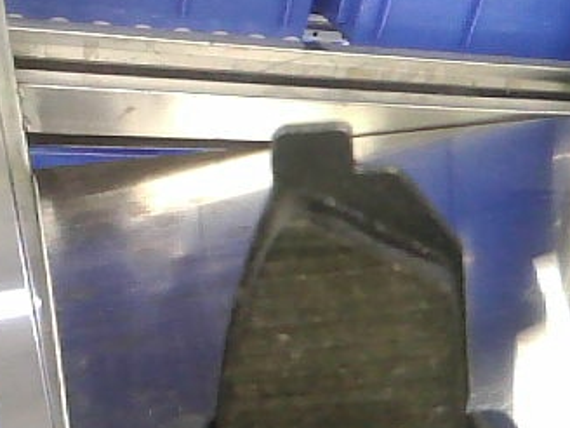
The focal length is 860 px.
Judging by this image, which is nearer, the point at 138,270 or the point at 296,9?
the point at 138,270

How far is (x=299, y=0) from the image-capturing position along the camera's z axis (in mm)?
815

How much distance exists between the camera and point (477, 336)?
53.0 cm

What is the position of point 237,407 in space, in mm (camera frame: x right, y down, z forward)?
(-6, 24, 105)

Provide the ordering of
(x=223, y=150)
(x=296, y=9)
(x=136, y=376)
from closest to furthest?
(x=136, y=376)
(x=223, y=150)
(x=296, y=9)

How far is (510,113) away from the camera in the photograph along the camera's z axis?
821 millimetres

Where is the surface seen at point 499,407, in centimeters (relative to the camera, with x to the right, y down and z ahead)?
(12.2, 11.1, 47.7)

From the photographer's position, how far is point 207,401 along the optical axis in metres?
0.473

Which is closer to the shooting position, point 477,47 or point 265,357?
point 265,357

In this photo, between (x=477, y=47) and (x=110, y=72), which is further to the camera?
(x=477, y=47)

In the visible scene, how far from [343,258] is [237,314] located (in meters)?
0.015

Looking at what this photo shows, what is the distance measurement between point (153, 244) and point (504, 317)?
0.245m

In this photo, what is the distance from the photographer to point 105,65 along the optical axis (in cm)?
70.5

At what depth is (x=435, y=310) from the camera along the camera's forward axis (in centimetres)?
10.3

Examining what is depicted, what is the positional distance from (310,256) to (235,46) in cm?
64.0

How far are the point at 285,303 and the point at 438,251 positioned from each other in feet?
0.065

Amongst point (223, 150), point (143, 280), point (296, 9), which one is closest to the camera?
point (143, 280)

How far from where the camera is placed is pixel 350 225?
101 millimetres

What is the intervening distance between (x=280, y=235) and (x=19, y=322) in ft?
2.224

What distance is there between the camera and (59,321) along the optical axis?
20.86 inches

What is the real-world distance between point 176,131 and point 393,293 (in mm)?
622

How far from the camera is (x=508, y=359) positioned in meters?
0.515

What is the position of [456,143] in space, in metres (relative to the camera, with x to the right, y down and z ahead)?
(0.154, -0.063, 0.765)
